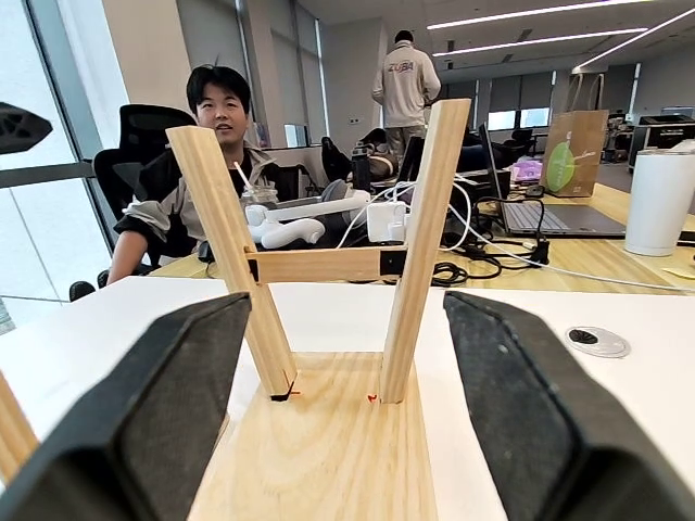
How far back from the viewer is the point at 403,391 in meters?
0.249

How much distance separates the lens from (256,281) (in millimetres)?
256

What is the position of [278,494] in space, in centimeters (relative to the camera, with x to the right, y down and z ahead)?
(-4.0, 12.5, 19.2)

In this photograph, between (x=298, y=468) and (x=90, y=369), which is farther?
(x=90, y=369)

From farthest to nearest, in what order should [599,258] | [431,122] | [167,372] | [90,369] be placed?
[599,258] > [90,369] > [431,122] > [167,372]

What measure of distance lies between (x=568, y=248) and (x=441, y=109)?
585mm

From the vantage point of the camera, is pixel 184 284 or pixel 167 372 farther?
pixel 184 284

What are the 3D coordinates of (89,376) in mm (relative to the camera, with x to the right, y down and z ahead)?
(-275, 103, 353)

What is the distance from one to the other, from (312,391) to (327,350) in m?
0.096

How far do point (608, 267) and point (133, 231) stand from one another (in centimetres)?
120.2

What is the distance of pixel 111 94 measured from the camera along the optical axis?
134.8cm

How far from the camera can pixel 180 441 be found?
2.63 inches

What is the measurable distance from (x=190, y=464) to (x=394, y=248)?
0.193m

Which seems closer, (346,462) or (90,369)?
(346,462)

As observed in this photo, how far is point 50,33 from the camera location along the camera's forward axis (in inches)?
51.98

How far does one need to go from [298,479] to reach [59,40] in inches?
76.96

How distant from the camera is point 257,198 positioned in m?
0.858

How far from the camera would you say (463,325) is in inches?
3.53

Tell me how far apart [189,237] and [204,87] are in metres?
0.467

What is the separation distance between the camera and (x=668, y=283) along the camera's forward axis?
47.0cm

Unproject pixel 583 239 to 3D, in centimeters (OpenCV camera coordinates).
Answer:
(49.2, -8.5, 68.8)

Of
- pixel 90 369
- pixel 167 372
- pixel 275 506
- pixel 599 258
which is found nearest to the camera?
pixel 167 372

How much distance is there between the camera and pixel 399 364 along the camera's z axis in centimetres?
24.2
